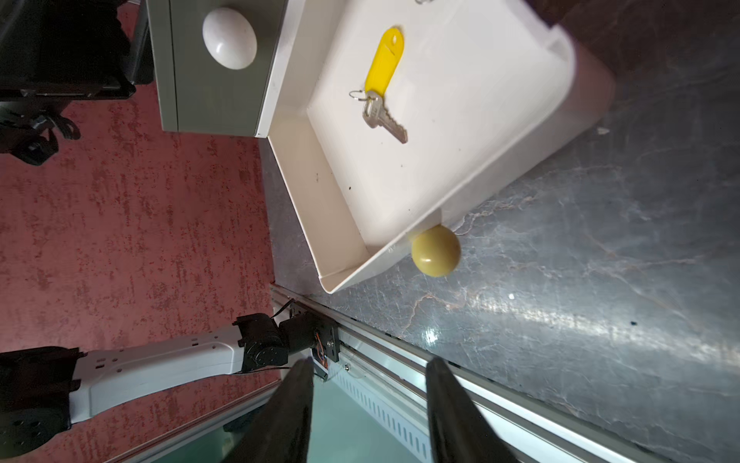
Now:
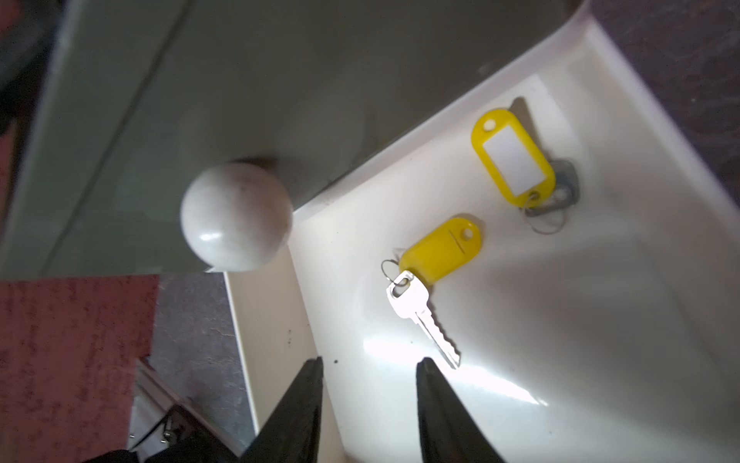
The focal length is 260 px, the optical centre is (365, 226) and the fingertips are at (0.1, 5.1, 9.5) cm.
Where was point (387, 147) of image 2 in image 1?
out of view
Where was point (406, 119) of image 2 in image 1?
out of view
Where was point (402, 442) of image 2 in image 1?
[390, 213]
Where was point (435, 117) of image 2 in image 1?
out of view
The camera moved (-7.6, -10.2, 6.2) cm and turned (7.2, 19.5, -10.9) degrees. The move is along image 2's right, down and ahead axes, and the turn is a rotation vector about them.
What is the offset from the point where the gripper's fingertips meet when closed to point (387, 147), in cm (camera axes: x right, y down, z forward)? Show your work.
In image 1: out of view, so can't triangulate
Estimated depth ≈ 8.7 cm
Right of the camera = (x - centre x) × depth / focal length = (387 - 365) × 8.7 / 260 = 0.7 cm
Down from the camera = (y - centre y) × depth / focal length = (147 - 226) × 8.7 / 260 = -2.6 cm
Offset = (right, down, depth) - fingertips = (0.7, -2.6, 8.7) - (0.1, 5.1, 9.5) = (0.6, -7.7, -0.8) cm
Is that point where the fingertips would close? no
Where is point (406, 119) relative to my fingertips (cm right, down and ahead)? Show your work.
In image 1: out of view, so can't triangulate
Estimated depth ≈ 7.6 cm
Right of the camera ≈ 1.2 cm
Down from the camera ≈ -2.9 cm
Offset = (right, down, depth) - fingertips = (1.2, -2.9, 7.6) - (0.1, 5.1, 9.5) = (1.1, -8.0, -1.9) cm
Is that point where the fingertips would close? no
